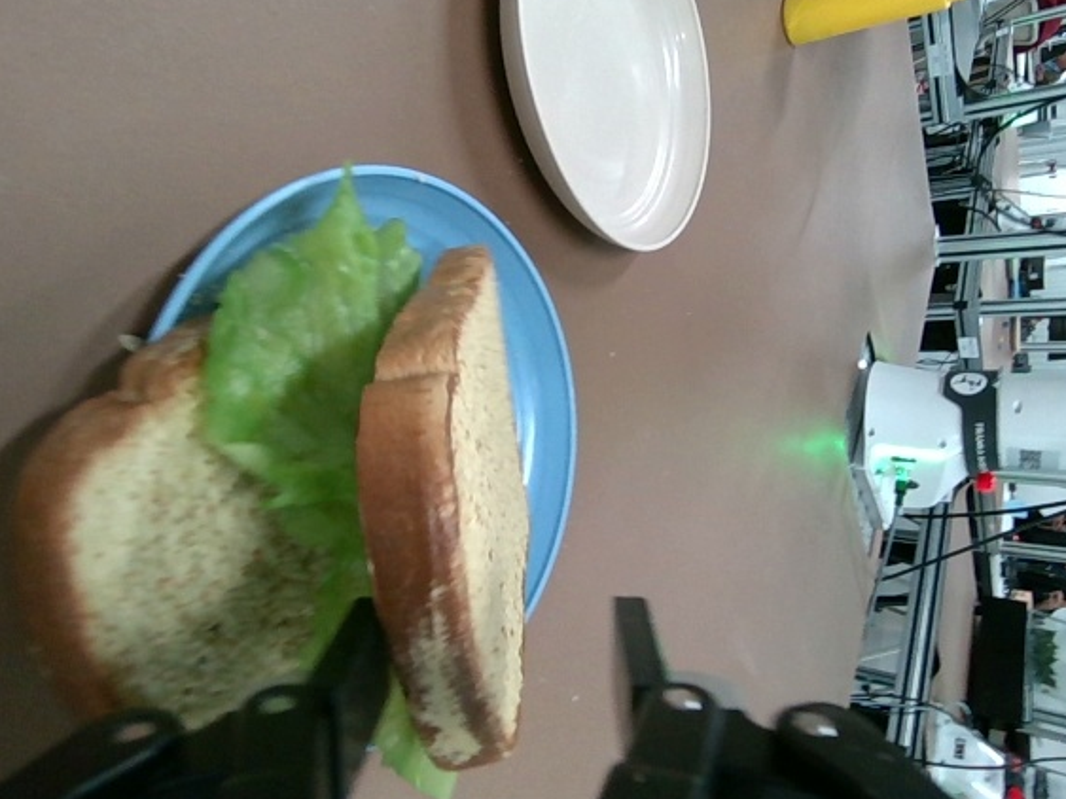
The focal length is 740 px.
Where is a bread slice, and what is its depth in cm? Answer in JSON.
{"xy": [438, 455], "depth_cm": 13.9}
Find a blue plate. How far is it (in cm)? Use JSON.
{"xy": [442, 216], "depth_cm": 28.9}
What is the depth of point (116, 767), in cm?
9.8
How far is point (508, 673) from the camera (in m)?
0.178
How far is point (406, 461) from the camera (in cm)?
13.8
